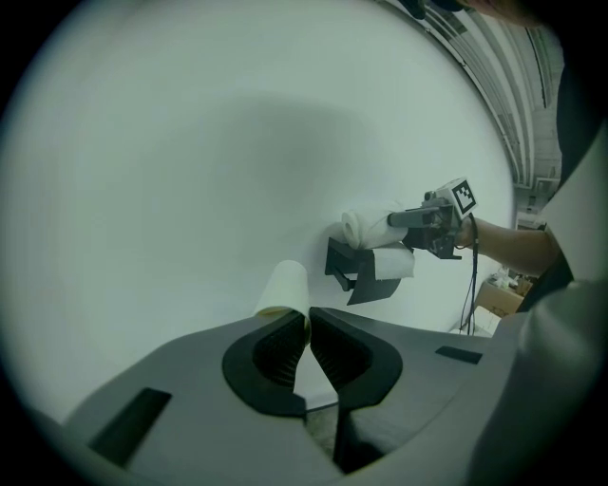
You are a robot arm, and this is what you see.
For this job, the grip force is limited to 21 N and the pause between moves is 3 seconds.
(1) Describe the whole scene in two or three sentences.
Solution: A gripper with dark ribbed fingers holds a pale, rolled-looking object in front of a plain white surface. Further off, a person's arm reaches in beside another gripping device with a black-and-white marker on it, next to a white roll and a dark holder. Some clutter and a brown box can be seen at the right.
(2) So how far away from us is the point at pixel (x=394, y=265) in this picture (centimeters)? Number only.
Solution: 24.9
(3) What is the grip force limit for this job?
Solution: The grip force is limited to 21 N.
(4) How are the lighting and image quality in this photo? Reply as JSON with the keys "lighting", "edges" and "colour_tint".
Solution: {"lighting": "soft and somewhat dim", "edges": "dark corners with fisheye distortion", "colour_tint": "slightly green"}
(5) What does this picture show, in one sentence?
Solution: It shows a wide-angle view from a gripper holding a pale object, with a second gripping device near a white roll and a dark holder against a white surface.
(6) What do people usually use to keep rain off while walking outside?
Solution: An umbrella or raincoat
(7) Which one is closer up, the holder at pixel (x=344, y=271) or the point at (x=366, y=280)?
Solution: point at (x=366, y=280)
